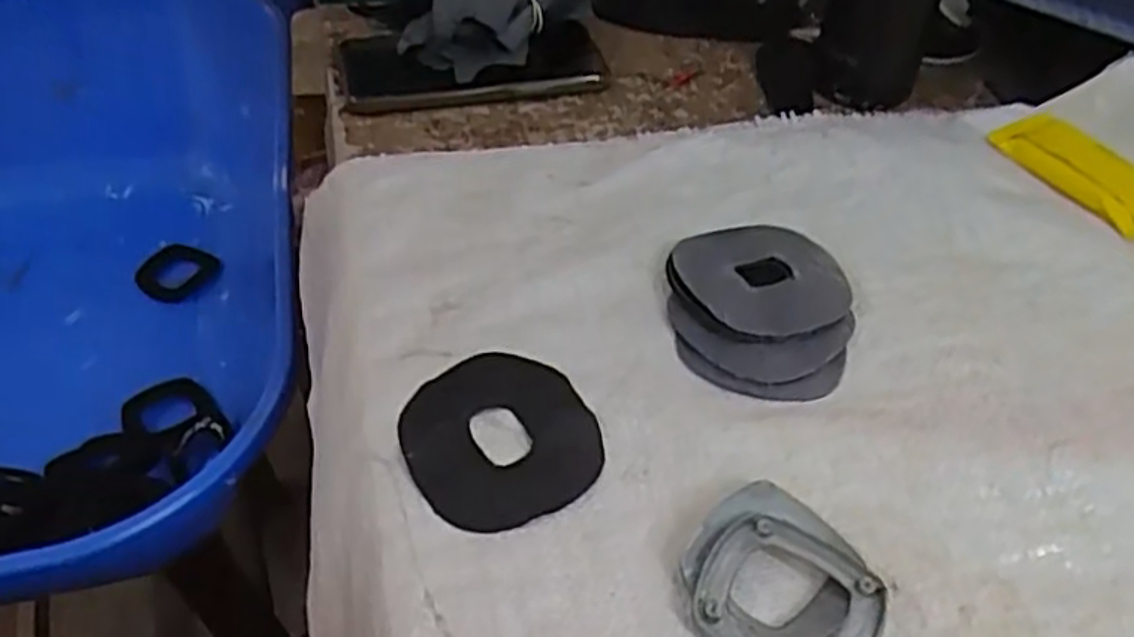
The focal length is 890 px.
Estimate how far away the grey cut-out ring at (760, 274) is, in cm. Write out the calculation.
Edge pixels: (670, 282), (837, 262)
Real span ≈ 8.2 cm
Span in pixels = √((837 - 670)² + (282 - 262)²) = 168 px
Distance = focal length · real span / span in pixels = 890 · 8.2 / 168 = 43.4 cm
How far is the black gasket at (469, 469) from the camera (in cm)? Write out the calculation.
Edge pixels: (398, 439), (602, 439)
Real span ≈ 8.4 cm
Span in pixels = 602 - 398 = 204 px
Distance = focal length · real span / span in pixels = 890 · 8.4 / 204 = 36.6 cm
